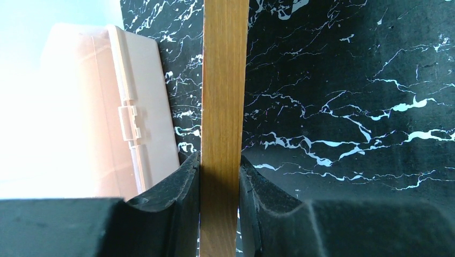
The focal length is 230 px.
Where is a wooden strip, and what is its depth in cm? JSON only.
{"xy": [225, 12], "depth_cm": 11.0}
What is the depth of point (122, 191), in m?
0.445
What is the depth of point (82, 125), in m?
0.414
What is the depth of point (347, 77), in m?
0.284
